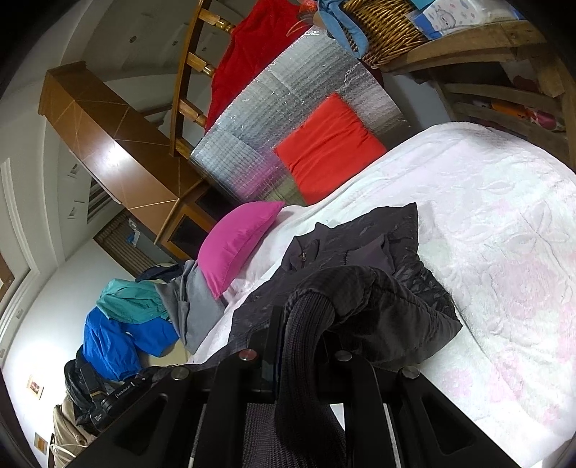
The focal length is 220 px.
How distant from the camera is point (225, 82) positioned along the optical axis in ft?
2.542

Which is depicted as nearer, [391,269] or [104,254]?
[391,269]

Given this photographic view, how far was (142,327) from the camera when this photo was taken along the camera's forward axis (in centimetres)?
77.1

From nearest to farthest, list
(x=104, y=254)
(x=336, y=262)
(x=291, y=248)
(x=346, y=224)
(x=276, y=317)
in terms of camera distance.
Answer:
(x=276, y=317), (x=336, y=262), (x=346, y=224), (x=291, y=248), (x=104, y=254)

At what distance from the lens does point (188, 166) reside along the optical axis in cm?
113.9

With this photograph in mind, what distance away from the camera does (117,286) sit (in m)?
0.843

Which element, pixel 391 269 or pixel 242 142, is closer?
pixel 391 269

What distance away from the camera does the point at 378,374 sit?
73 millimetres

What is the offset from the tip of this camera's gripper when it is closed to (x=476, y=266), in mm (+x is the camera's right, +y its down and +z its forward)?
(246, -20, 91)

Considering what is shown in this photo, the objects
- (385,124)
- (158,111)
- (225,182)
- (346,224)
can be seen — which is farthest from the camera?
(158,111)

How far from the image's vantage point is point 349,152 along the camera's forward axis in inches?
29.62

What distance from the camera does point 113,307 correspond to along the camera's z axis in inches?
29.90

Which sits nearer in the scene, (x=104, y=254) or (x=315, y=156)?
(x=315, y=156)

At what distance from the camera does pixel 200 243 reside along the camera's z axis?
1198 mm

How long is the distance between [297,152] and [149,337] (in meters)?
1.030

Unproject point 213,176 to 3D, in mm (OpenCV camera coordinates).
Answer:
(-436, -429, 1125)

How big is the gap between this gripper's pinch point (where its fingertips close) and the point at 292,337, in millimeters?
43

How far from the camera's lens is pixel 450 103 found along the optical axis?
618 mm

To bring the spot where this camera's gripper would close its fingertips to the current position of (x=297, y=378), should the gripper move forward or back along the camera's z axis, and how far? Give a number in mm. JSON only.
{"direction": "back", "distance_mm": 59}

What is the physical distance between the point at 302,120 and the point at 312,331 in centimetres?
101.0

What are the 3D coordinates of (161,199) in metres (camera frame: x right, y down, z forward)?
(-0.700, -0.291, 1.021)

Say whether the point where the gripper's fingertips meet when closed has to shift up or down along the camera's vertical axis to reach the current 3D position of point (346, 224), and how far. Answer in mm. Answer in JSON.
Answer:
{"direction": "up", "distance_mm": 104}

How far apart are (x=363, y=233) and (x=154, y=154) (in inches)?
47.27

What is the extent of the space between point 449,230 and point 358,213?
0.887 feet

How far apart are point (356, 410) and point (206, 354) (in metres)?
0.777

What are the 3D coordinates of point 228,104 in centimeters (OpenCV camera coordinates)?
(-30.0, -71.1, 85.0)

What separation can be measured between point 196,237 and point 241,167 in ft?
1.513
